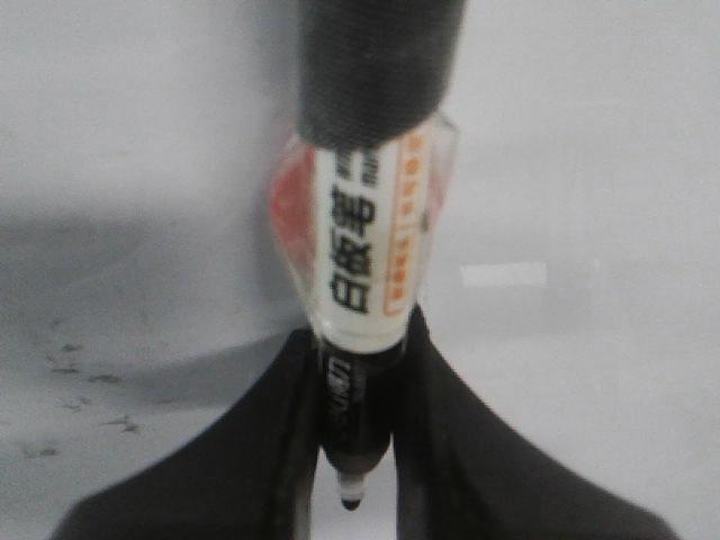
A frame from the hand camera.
Give me the range from the camera to point (5,150). Tell me briefly.
By my estimate, point (5,150) is 8.8 cm from the camera.
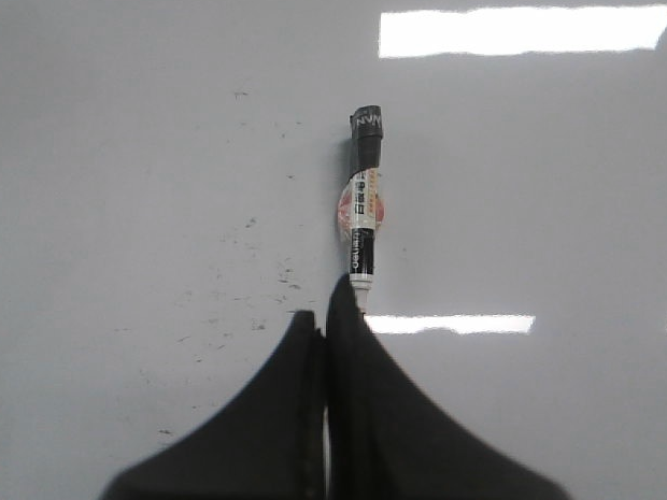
Give me the range from the camera to point (467,152). Tell me briefly.
By my estimate, point (467,152) is 35.4 cm from the camera.
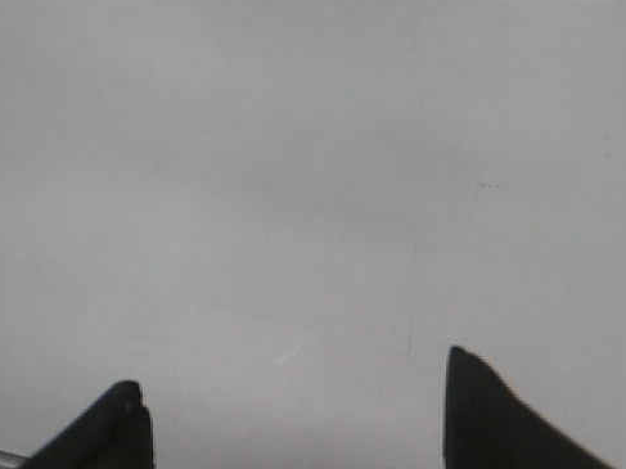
Give me the range from the camera to point (9,440). Tell me briefly.
By my estimate, point (9,440) is 41.9 cm from the camera.
